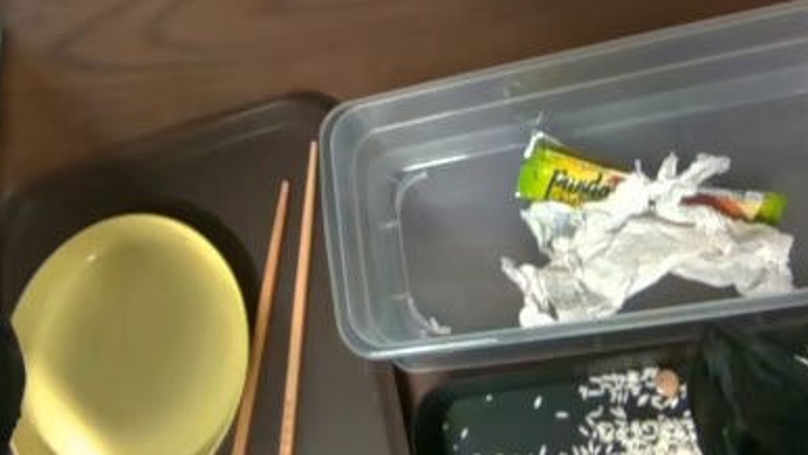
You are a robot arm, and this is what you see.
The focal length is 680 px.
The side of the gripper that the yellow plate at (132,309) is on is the left.
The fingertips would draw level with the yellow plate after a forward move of 11.8 in.
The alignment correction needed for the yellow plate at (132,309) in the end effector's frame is 5.9 in to the left and 9.3 in down.
